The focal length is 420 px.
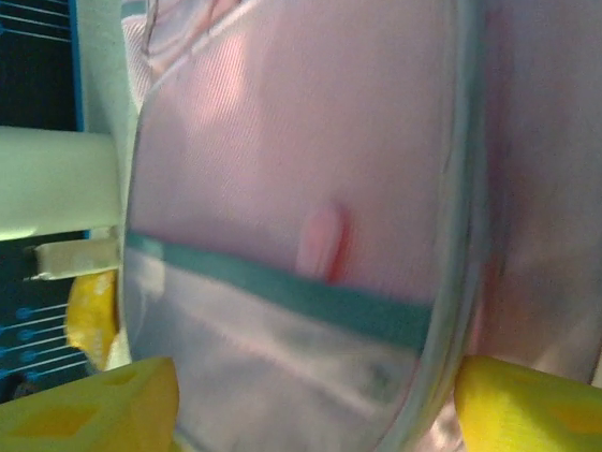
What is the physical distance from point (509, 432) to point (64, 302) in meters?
0.778

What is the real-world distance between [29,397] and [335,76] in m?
0.104

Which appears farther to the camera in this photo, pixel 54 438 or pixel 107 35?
pixel 107 35

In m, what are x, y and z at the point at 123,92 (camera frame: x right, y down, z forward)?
(-0.206, -0.155, 0.490)

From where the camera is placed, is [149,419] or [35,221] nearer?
[149,419]

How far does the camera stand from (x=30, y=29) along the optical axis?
0.628 m

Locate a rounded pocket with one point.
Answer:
[287,174]

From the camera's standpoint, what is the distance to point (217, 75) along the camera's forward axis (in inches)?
6.66

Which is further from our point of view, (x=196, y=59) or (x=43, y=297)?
(x=43, y=297)

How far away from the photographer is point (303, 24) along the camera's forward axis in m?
0.130

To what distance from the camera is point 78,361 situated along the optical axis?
29.10 inches

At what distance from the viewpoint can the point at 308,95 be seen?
12.8cm

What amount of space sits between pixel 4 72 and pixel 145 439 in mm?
724

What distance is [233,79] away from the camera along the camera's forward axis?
160 millimetres

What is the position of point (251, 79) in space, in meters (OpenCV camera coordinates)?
(-0.018, -0.052, 0.151)

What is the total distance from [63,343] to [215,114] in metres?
0.705

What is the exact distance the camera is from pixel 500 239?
0.099 metres

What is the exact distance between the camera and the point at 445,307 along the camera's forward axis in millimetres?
88
